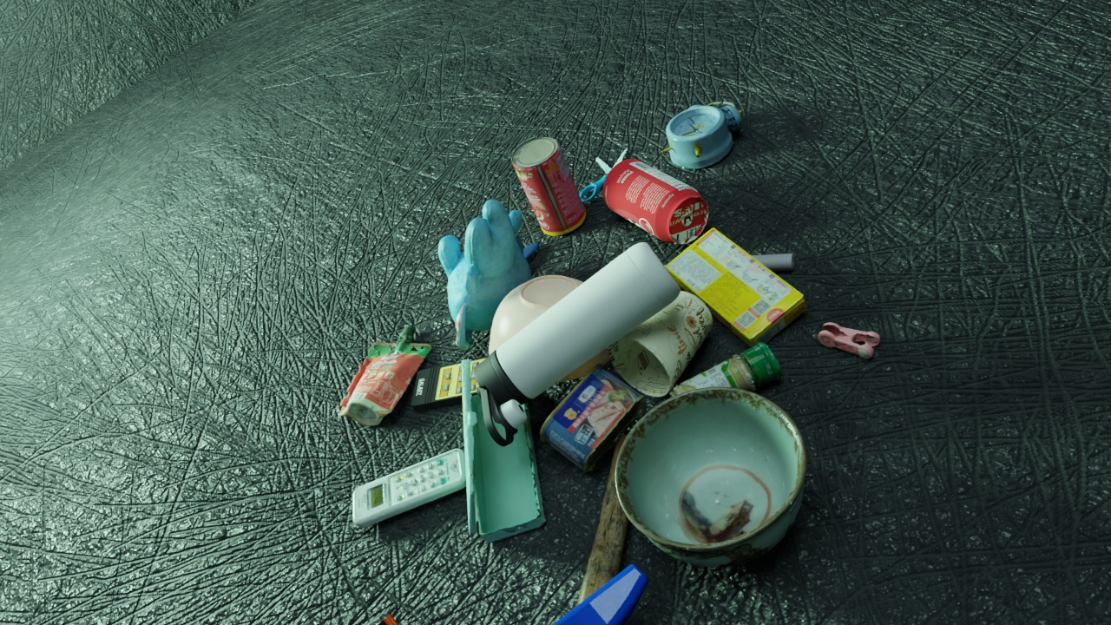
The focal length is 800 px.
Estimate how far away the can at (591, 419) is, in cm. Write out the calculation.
Edge pixels: (620, 379), (562, 455)
Actual size parallel to the image plane: about 9.7 cm
Size in the image = sqrt((620 - 562)^2 + (455 - 379)^2) = 96 px
Distance = focal length * actual size / size in the image = 800 * 9.7 / 96 = 80.8 cm
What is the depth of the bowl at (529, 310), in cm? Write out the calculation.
Edge pixels: (489, 350), (610, 351)
Actual size parallel to the image plane: about 13.7 cm
Size in the image = sqrt((610 - 489)^2 + (351 - 350)^2) = 121 px
Distance = focal length * actual size / size in the image = 800 * 13.7 / 121 = 90.6 cm
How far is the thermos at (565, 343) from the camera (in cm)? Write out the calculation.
Edge pixels: (485, 421), (663, 266)
Actual size parallel to the image plane: about 23.5 cm
Size in the image = sqrt((663 - 485)^2 + (421 - 266)^2) = 236 px
Distance = focal length * actual size / size in the image = 800 * 23.5 / 236 = 79.7 cm
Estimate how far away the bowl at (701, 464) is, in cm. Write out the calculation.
Edge pixels: (615, 475), (806, 475)
Actual size parallel to the image plane: about 16.5 cm
Size in the image = 806 - 615 = 191 px
Distance = focal length * actual size / size in the image = 800 * 16.5 / 191 = 69.1 cm
